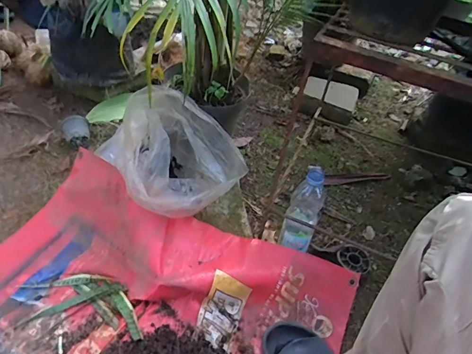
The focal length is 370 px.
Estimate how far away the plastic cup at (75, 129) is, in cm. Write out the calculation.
Endpoints: (76, 114), (76, 147)
Actual span ≈ 9.0 cm
Span in pixels = 147 - 114 = 33 px
Depth = focal length * actual span / span in pixels = 370 * 9.0 / 33 = 100.9 cm
